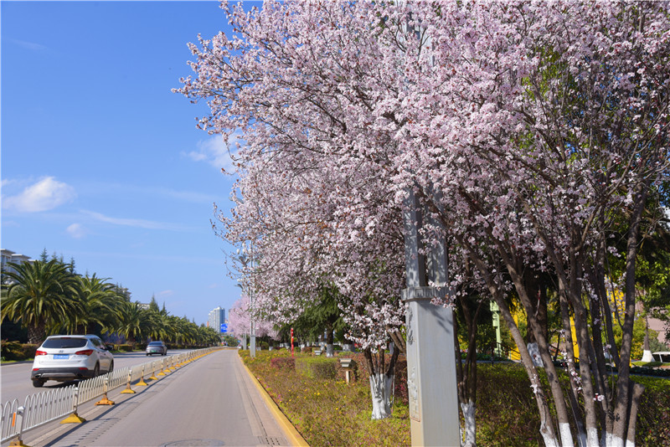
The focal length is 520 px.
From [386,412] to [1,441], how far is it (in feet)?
24.9

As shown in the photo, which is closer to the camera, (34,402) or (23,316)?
(34,402)

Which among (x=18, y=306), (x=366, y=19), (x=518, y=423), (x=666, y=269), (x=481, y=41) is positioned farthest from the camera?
(x=18, y=306)

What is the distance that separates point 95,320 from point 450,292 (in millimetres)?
60888

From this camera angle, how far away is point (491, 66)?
224 inches

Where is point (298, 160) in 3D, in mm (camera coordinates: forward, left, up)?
(8641, 607, 1053)

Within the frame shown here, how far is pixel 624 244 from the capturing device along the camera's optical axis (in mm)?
10680

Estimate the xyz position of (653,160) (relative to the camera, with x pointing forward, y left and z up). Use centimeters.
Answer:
(564, -346, 69)

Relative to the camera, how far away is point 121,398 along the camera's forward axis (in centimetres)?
1695

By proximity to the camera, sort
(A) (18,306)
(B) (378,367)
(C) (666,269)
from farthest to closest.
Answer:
(A) (18,306) → (C) (666,269) → (B) (378,367)

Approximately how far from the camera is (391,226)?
327 inches

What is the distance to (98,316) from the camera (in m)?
60.3

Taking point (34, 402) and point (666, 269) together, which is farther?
point (666, 269)

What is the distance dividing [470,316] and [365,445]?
289 centimetres

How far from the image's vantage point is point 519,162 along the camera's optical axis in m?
5.86

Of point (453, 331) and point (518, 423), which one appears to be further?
point (518, 423)

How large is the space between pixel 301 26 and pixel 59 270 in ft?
154

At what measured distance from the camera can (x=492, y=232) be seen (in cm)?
624

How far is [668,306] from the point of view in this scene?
28625 mm

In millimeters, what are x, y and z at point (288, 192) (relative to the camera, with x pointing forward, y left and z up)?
(10656, 955, 645)

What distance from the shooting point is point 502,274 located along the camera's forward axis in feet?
32.1

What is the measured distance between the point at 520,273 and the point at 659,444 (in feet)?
11.0

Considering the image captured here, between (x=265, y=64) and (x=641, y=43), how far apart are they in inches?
189
